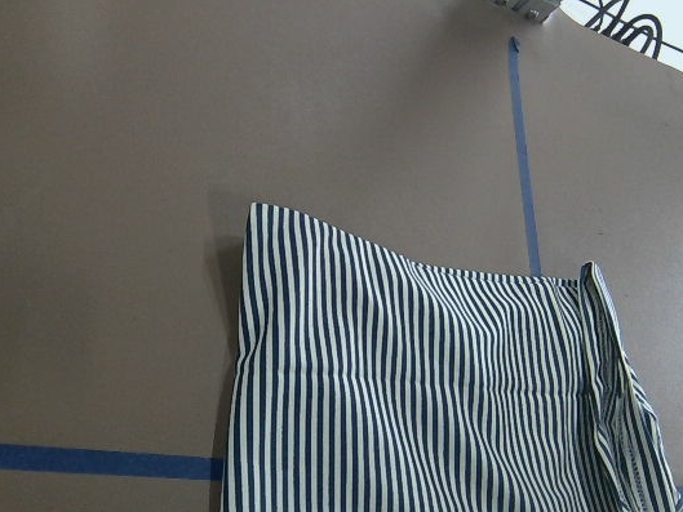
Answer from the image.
Prompt: If I drew a straight line from the surface at column 515, row 167 to the surface at column 122, row 79, how long would it be? Reply in plain English.
Response: It's about 282 millimetres.

Prompt: i need the depth for the surface at column 514, row 399
Reply in plain English.
Response: I'd say 372 millimetres.

Prompt: Where along the depth axis is the surface at column 514, row 400, counting from the camera? Reply in plain English.
Response: About 372 millimetres.

Prompt: What distance is the surface at column 329, row 10 from the camera at? Reply in plain English.
Response: The camera is 415 millimetres from the surface at column 329, row 10.

Prompt: Where along the depth axis is the surface at column 85, row 154, counting from the camera? Reply in plain English.
Response: Approximately 300 millimetres.

